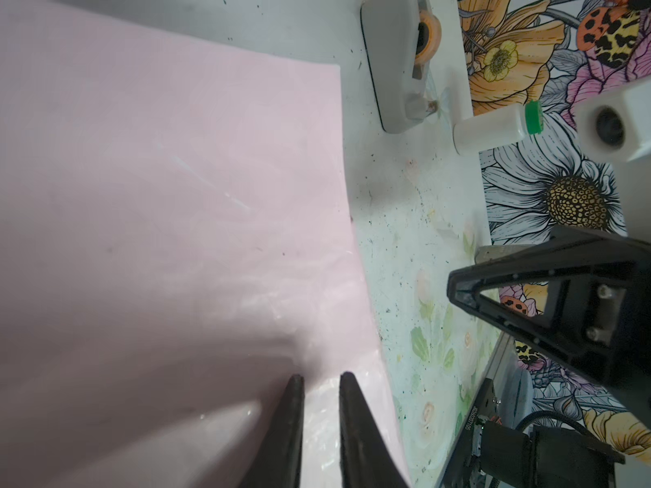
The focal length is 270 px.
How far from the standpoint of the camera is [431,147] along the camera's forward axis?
14.51 inches

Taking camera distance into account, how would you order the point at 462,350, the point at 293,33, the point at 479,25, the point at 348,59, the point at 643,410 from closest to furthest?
the point at 643,410, the point at 293,33, the point at 348,59, the point at 462,350, the point at 479,25

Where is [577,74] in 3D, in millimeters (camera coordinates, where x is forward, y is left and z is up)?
(460, -429, 270)

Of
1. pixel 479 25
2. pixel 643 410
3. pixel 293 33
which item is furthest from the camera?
pixel 479 25

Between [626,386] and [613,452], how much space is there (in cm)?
29.5

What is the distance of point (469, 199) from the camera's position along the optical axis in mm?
470

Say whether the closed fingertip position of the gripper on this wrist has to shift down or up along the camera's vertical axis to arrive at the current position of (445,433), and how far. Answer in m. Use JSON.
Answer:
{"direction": "down", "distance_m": 0.176}

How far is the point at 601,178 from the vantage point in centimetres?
47.9

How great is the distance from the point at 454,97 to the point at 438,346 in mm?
364

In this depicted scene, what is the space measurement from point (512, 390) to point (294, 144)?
0.64 metres

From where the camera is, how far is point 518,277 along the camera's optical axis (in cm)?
14.6

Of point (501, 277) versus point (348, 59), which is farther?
point (348, 59)

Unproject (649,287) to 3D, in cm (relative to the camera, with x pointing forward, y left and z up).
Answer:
(12.5, -14.5, -1.8)

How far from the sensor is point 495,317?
0.510ft

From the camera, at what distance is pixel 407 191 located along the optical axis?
0.32m

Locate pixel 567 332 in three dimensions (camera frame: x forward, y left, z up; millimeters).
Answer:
(147, -128, -44)

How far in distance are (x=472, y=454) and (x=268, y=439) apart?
17.82 inches

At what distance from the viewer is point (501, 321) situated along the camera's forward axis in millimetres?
154

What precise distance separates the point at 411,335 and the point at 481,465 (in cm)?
24.2

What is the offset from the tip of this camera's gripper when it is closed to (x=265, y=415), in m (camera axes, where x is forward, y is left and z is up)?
(0.009, 0.021, -0.012)

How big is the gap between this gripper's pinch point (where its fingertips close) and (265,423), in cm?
2.7

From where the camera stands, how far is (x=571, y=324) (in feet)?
0.48

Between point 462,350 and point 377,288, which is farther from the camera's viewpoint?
point 462,350

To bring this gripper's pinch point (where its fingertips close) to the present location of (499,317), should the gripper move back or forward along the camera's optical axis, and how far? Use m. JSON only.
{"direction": "forward", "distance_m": 0.059}

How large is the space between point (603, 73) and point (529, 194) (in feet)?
0.67

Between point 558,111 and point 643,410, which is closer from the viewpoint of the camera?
point 643,410

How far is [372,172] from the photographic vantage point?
26.7 cm
